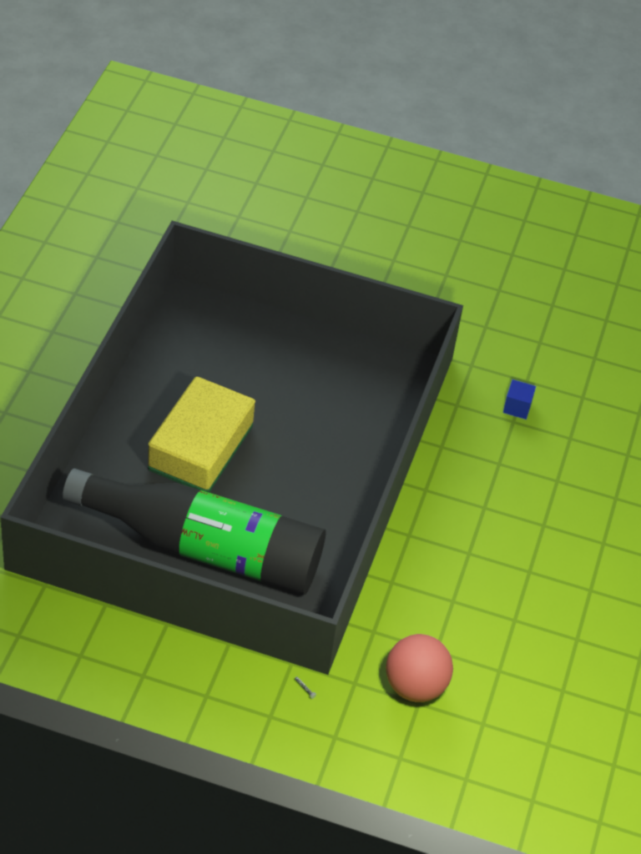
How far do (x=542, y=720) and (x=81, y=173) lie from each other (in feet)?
2.595

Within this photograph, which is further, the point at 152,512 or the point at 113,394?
the point at 113,394

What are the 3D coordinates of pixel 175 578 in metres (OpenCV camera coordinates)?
(-0.121, 0.127, 1.552)

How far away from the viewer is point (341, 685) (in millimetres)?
1578

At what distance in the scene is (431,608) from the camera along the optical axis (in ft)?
5.375

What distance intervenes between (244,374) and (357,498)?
0.182 metres

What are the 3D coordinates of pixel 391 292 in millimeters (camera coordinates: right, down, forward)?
(68, -130, 1796)

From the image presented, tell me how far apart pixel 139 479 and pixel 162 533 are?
104mm

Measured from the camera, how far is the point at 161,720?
60.62 inches

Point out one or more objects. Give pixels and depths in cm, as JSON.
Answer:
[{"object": "sponge", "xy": [200, 434], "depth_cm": 169.3}, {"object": "bottle", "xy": [208, 528], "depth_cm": 160.3}]

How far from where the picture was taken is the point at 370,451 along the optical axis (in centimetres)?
174.8

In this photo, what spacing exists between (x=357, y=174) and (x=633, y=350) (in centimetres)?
36.5

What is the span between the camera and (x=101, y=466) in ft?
5.604

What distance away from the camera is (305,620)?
5.038ft

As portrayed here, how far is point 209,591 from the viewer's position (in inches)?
61.04

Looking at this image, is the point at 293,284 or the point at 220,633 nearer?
the point at 220,633

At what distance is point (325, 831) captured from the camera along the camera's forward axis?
108.6cm
